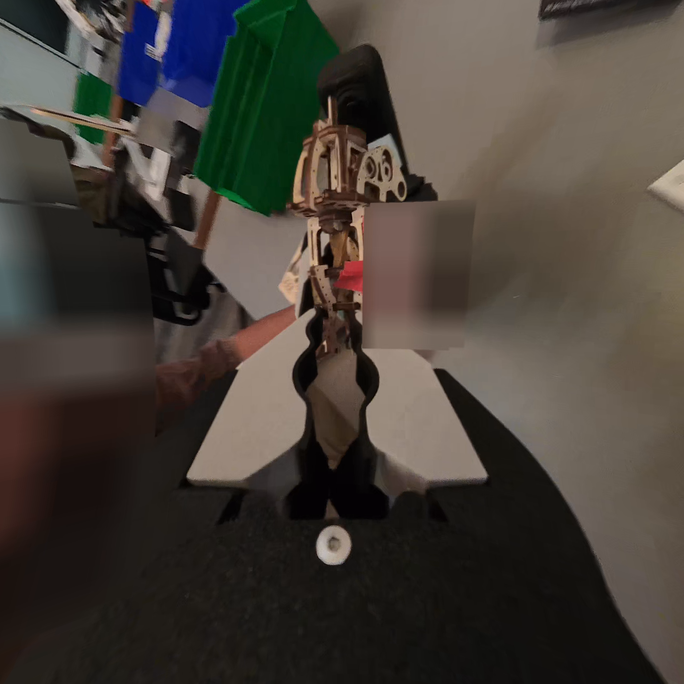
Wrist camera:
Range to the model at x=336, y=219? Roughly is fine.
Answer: Approximately 15 cm
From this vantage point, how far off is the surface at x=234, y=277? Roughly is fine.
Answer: Approximately 66 cm
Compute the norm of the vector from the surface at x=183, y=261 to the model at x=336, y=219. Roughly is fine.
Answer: Approximately 140 cm
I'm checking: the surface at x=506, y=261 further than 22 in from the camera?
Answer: No
